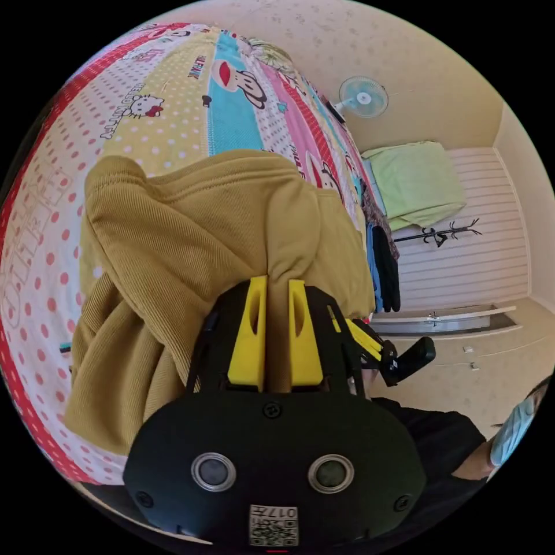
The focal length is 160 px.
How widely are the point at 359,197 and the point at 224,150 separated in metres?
0.567

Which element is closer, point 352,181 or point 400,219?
point 352,181

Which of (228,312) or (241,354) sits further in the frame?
(228,312)

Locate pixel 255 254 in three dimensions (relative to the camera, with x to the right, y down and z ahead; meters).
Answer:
(-0.019, -0.023, 0.126)

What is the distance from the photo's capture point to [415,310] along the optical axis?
5.480 feet

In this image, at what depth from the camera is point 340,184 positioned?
39.6 centimetres

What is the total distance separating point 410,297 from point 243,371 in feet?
7.801

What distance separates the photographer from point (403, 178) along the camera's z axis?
1.163 m

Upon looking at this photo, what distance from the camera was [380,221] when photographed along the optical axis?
622 millimetres

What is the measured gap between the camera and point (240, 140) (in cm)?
15.6

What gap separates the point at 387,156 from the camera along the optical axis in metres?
1.179

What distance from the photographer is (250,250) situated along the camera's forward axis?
12.4cm

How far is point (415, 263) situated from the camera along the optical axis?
1578mm

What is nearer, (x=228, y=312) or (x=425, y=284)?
(x=228, y=312)

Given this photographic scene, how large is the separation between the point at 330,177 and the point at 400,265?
1944mm

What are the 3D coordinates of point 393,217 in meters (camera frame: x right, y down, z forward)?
(1.208, -0.695, 1.386)
